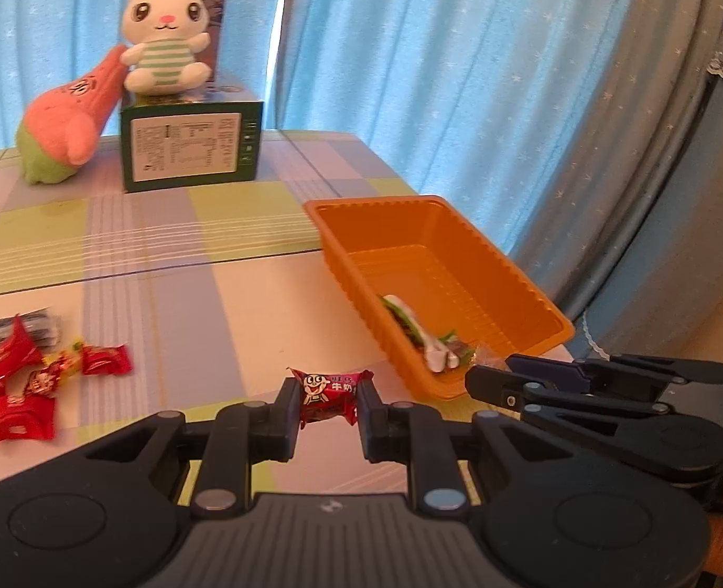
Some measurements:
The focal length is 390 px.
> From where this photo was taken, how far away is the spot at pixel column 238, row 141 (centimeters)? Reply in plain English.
50.7 centimeters, roughly.
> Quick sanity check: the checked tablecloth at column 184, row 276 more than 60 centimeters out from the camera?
no
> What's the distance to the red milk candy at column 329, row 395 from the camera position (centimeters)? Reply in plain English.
14.1 centimeters from the camera.
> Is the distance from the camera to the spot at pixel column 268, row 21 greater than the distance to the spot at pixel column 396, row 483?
yes
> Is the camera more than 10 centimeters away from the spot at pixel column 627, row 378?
yes
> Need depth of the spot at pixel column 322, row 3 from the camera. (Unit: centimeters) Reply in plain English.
65.7 centimeters, roughly.
